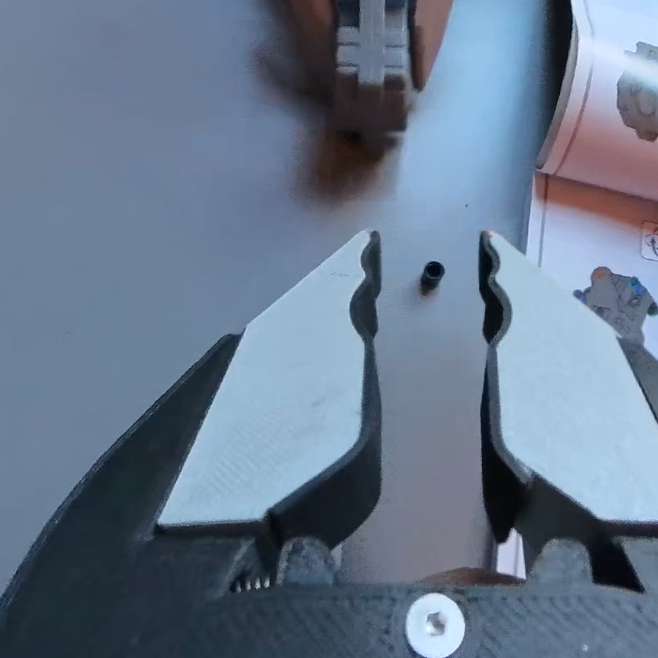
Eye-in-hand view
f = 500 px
Given the grey assembly near <372, 57> and the spot at <15, 347>, the farther one from the lens is the spot at <15, 347>.
Seen from the camera, of the spot at <212, 285> and the spot at <518, 511> the further one is the spot at <212, 285>.
In camera coordinates, the spot at <59, 102> has a depth of 0.20 meters.
Of the spot at <556, 165> and the spot at <519, 484>, the camera is farther from the spot at <556, 165>.
From the lens, the spot at <407, 23> is about 0.17 meters away.
Measured point to point, the grey assembly near <372, 57> and the spot at <407, 23> are 0.03 meters apart.
